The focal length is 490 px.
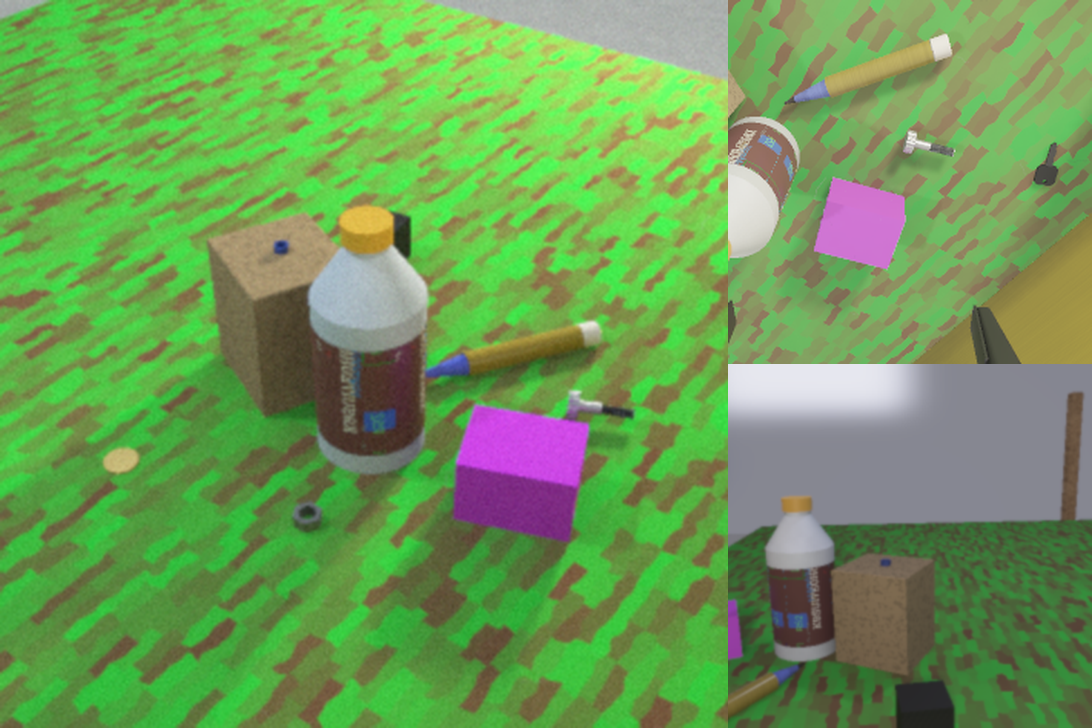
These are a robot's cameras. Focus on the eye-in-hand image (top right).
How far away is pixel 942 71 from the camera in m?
0.415

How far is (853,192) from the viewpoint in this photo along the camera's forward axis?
0.439m

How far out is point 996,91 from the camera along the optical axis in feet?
1.391

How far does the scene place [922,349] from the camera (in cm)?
55.2

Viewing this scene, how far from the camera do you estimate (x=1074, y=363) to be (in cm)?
68.3

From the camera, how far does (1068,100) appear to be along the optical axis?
0.430 metres
